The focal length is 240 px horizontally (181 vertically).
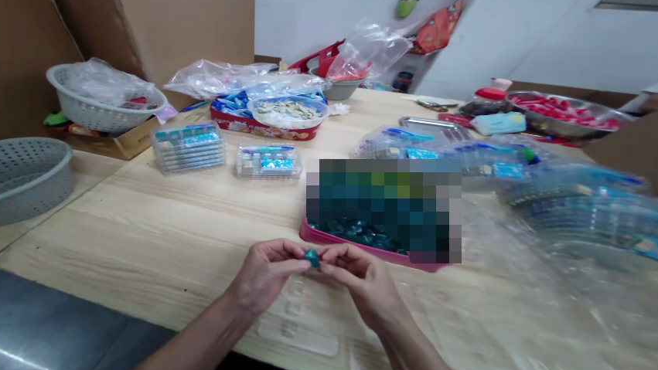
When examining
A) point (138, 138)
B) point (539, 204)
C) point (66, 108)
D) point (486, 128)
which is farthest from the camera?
point (486, 128)

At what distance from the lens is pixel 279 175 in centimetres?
55.7

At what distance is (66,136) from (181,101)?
347mm

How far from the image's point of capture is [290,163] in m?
0.57

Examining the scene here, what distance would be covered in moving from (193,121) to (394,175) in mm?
618

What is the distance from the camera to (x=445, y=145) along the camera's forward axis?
2.078 feet

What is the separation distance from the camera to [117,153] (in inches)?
18.58

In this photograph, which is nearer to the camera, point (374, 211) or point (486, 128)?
point (374, 211)

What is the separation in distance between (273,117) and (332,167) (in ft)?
0.82

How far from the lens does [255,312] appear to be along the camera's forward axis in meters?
0.31

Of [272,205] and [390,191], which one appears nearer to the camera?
[272,205]

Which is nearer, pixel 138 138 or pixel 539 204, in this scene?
pixel 138 138

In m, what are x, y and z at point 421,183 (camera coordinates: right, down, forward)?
(0.209, -0.010, 0.660)

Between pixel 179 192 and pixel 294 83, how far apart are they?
63.2 centimetres

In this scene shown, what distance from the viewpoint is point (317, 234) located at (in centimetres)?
43.5

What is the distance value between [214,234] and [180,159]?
0.22 meters

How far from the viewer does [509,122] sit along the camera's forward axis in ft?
3.10

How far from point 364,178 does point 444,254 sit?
0.790 ft

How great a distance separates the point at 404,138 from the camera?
1.915ft

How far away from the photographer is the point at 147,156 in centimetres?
51.9

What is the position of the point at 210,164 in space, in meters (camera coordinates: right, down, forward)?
(-0.277, -0.059, 0.523)

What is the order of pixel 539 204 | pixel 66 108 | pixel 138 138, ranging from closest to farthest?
pixel 66 108 → pixel 138 138 → pixel 539 204

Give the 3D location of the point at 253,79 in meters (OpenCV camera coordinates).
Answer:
(-0.249, -0.474, 0.729)
